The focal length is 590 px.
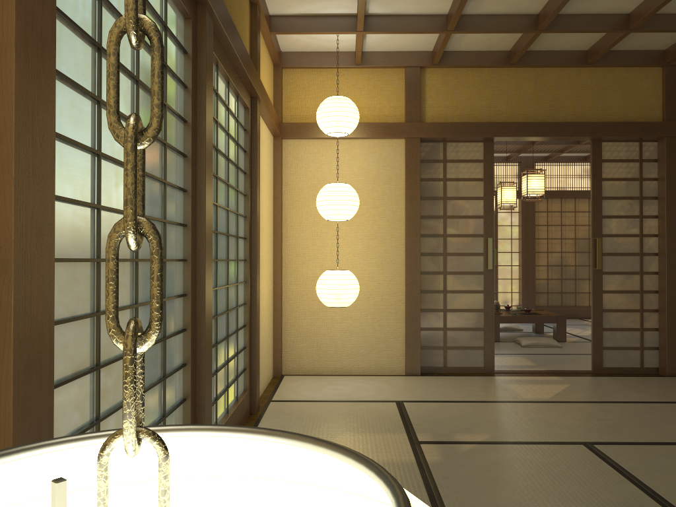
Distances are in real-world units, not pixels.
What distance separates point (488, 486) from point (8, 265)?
2.39 metres

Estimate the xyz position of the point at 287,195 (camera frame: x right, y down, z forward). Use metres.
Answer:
(-0.48, -0.55, 5.55)

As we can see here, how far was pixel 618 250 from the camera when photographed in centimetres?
563

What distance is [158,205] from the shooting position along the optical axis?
86.1 inches

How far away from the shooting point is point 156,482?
0.32m

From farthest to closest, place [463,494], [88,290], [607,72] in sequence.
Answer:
[607,72], [463,494], [88,290]

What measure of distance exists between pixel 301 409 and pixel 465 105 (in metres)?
3.21

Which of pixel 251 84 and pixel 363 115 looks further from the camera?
pixel 363 115

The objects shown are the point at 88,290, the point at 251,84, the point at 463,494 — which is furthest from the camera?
the point at 251,84

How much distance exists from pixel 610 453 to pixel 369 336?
2.60 meters

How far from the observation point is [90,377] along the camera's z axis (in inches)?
63.2

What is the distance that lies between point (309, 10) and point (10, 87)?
386 centimetres

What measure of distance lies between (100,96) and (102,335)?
675 millimetres

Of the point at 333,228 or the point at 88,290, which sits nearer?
the point at 88,290

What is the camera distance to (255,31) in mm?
4153

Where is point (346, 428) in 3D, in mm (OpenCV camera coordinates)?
(53, 1113, 3733)

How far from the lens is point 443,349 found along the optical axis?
5.64 metres

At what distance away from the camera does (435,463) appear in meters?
3.08

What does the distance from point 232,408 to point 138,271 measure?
1792 mm

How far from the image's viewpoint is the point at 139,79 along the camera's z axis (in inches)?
76.8

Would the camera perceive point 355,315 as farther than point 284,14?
Yes

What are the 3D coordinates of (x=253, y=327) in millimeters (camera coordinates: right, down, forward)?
(-598, 519, 4128)

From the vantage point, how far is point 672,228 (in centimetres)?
545
